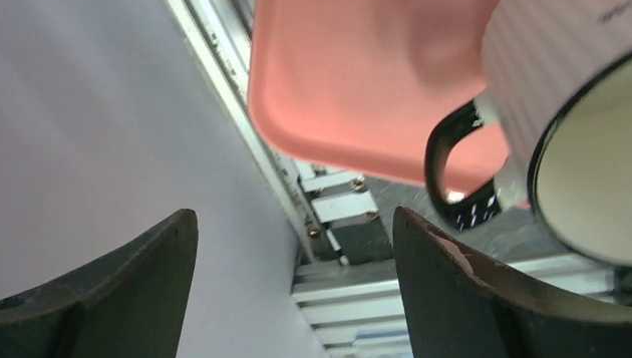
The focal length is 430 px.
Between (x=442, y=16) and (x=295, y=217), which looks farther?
(x=295, y=217)

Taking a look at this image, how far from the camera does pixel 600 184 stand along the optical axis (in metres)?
0.152

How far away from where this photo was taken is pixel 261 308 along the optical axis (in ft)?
0.970

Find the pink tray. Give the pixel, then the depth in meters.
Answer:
[348, 31], 0.204 meters

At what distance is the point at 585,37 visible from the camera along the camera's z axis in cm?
12.0

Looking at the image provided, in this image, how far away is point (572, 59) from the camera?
120 millimetres

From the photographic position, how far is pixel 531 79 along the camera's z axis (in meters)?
0.136

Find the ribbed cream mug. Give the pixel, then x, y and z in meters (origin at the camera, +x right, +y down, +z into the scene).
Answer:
[569,31], at (0.074, -0.043, 0.128)

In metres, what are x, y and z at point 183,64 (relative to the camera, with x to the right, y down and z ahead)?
(-0.082, -0.070, 0.260)

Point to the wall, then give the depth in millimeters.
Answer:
(18, 70), 157 millimeters

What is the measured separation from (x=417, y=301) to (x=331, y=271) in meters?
0.224

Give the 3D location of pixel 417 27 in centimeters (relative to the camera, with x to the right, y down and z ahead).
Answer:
(4.7, -7.0, 19.9)

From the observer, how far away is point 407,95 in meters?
0.221

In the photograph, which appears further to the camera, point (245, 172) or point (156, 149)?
point (245, 172)

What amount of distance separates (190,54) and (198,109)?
0.036 metres

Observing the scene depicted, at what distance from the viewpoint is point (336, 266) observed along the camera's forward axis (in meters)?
0.341

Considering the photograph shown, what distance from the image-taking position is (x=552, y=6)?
14.4cm

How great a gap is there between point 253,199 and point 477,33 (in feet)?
0.595

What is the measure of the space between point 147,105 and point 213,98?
2.55 inches

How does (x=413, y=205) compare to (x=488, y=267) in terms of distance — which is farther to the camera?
(x=413, y=205)
